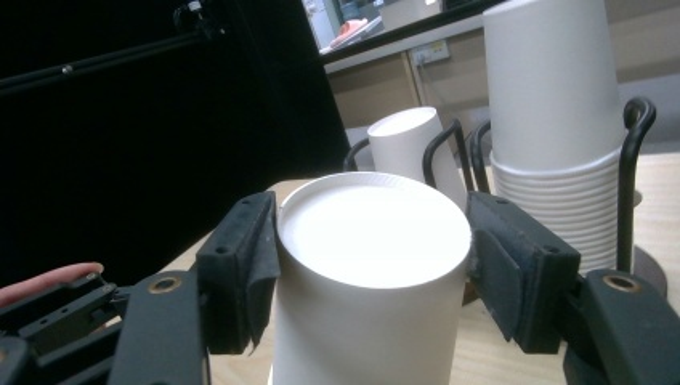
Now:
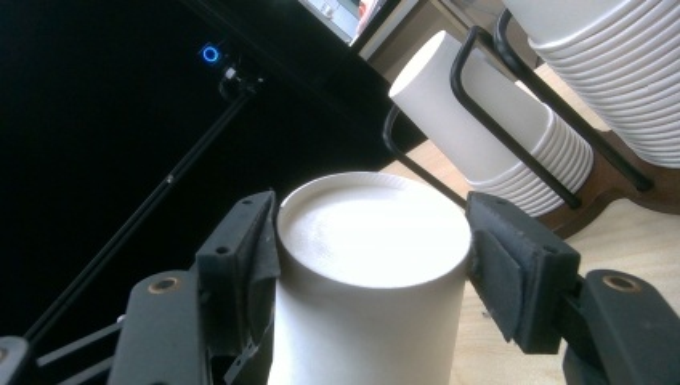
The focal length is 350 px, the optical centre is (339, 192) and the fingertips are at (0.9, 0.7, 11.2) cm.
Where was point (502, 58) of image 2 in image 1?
[471, 159]
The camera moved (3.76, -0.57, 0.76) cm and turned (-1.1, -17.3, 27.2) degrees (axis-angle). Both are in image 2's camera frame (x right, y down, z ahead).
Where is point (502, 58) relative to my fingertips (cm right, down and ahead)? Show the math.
Same point in image 1: (471, 159)
Lens distortion: small
Corrected for the turn = (471, 159) rotated by (1.1, 17.3, -27.2) degrees = (569, 52)
Shift in x = 569 - 502 = 67 px
Pixels from centre = 569 - 339 = 230 px
Depth = (focal length * move right - pixels from centre * move ahead) / shift = (350 * 3.76 - 230 * 0.76) / 67 = (1316 - 174.8) / 67 = 1141.2 / 67 = 17.0 cm
Right of the camera = (x - centre x) * depth / focal length = (502 - 339) * 17.0 / 350 = 7.9 cm
Down from the camera = (y - centre y) * depth / focal length = (58 - 192) * 17.0 / 350 = -6.5 cm
From the fingertips = (right, down, depth) - fingertips = (7.9, -6.5, 17.0) - (0.9, 0.7, 11.2) = (7.0, -7.2, 5.8) cm
Is that point where the fingertips would close? no
